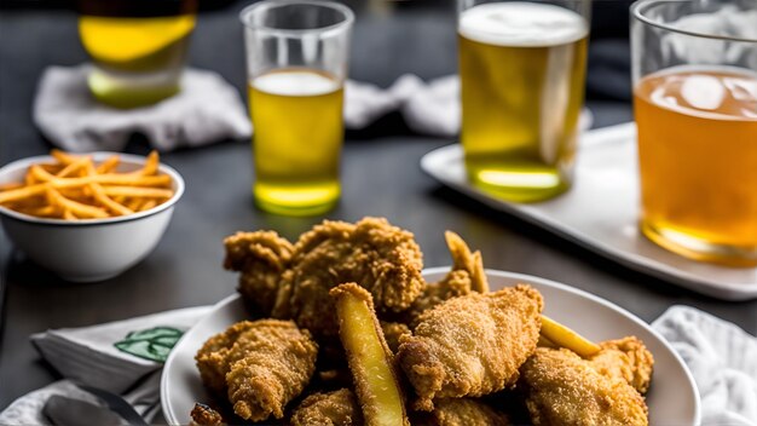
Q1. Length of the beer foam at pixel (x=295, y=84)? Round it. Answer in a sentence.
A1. The true length of the beer foam at pixel (x=295, y=84), not its pixel size, is 0.06 m.

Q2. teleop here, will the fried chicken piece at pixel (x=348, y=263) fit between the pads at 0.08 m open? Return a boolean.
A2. true

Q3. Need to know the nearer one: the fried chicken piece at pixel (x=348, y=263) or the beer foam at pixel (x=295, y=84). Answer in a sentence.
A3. Comparing the fried chicken piece at pixel (x=348, y=263) and the beer foam at pixel (x=295, y=84), the smaller distance from the camera belongs to the fried chicken piece.

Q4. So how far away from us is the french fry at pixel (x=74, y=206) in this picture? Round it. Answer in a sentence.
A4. Relative to the camera, the french fry at pixel (x=74, y=206) sits at a depth of 1.01 m.

